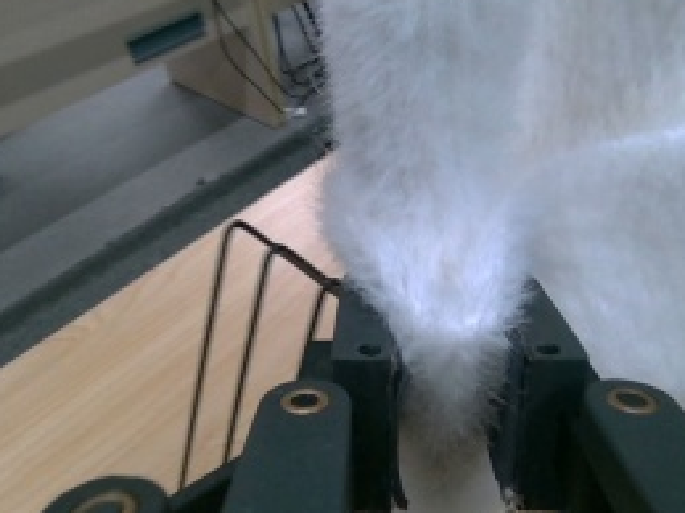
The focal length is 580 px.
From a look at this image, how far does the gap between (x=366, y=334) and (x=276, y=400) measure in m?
0.02

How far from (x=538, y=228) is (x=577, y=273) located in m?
0.01

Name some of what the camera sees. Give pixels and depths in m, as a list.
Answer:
- fur (609,159): 0.103 m

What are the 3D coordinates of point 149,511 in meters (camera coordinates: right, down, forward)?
(-0.019, 0.025, 0.056)

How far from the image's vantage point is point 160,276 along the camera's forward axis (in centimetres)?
49.2

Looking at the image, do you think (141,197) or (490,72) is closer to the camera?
(490,72)

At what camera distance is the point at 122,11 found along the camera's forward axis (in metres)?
1.33

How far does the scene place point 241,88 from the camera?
1793 millimetres

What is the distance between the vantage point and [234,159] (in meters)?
1.67

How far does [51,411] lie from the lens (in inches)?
15.82

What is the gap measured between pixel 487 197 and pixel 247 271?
409 mm

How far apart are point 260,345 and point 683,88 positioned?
364 mm

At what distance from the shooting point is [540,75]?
94 millimetres

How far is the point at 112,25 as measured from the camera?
1326 millimetres

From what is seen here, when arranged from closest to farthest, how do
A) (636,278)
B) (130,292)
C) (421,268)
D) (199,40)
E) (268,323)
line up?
(421,268), (636,278), (268,323), (130,292), (199,40)

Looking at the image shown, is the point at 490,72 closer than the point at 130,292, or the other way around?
the point at 490,72

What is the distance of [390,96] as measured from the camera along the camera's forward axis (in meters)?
0.09

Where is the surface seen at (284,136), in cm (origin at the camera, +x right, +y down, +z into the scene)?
(-17.2, -36.0, 175.4)
